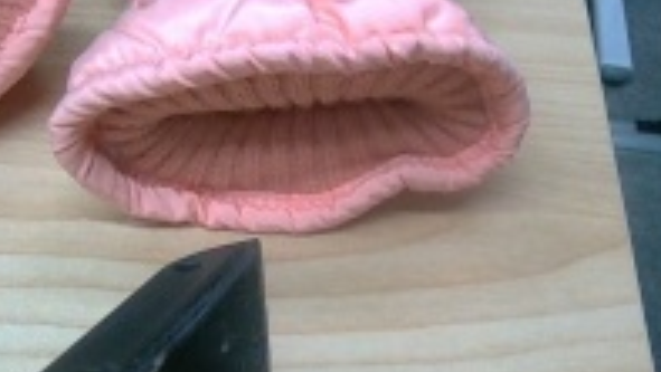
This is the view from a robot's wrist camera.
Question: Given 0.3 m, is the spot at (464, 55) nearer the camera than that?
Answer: yes

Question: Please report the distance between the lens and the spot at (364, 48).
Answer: ~14.6 cm

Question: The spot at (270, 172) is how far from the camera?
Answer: ~17.4 cm

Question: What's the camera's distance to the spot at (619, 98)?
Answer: ~129.8 cm

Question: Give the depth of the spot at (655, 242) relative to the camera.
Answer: ~101.4 cm

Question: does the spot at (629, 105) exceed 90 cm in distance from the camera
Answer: yes

